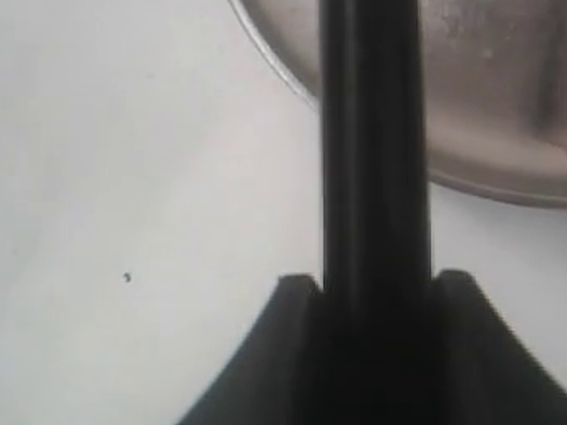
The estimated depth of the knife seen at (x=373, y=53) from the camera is 4.4 in.
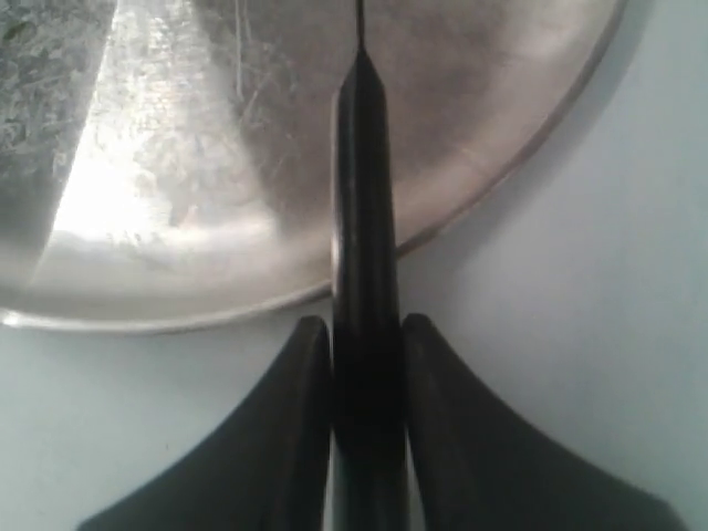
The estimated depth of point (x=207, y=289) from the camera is 5.4 in.
